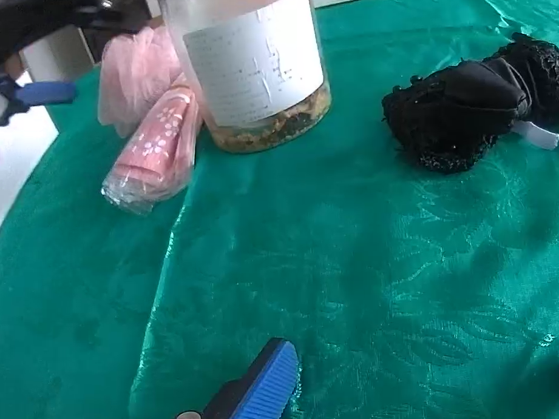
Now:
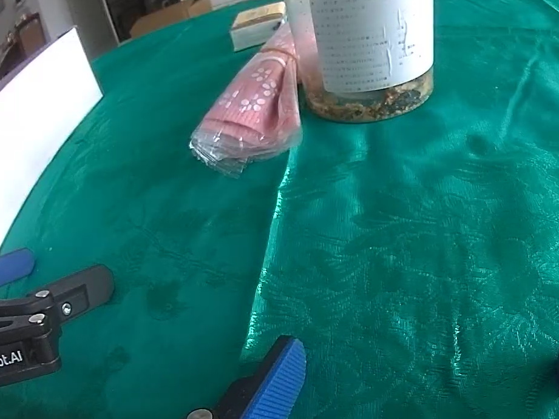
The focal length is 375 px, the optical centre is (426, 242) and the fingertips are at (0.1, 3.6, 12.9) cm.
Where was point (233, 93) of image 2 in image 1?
[139, 136]
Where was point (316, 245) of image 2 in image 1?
[195, 283]
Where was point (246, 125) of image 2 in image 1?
[148, 168]
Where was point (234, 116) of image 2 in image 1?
[138, 160]
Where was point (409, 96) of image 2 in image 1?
[298, 120]
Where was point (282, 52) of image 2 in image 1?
[187, 88]
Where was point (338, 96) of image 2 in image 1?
[232, 127]
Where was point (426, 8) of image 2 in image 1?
[305, 28]
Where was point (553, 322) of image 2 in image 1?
[398, 359]
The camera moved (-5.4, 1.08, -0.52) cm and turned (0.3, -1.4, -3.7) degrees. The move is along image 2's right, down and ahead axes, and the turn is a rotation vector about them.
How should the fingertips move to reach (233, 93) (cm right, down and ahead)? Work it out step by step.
Same point in image 1: (139, 136)
Lens distortion: too large to triangulate
Depth ≈ 17.6 cm
Right of the camera ≈ -10.7 cm
Down from the camera ≈ -8.3 cm
Offset = (right, down, depth) - fingertips = (-10.7, -8.3, 17.6) - (0.1, 3.6, 12.9) = (-10.8, -11.9, 4.7) cm
Would the fingertips close on that exact spot? no
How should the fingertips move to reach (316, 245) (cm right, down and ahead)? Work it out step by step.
Same point in image 1: (195, 283)
Lens distortion: too large to triangulate
Depth ≈ 15.0 cm
Right of the camera = (x - centre x) * depth / focal length = (316 - 426) * 15.0 / 375 = -4.4 cm
Down from the camera = (y - centre y) * depth / focal length = (245 - 242) * 15.0 / 375 = 0.1 cm
Offset = (right, down, depth) - fingertips = (-4.4, 0.1, 15.0) - (0.1, 3.6, 12.9) = (-4.5, -3.5, 2.1) cm
Would the fingertips close on that exact spot? no
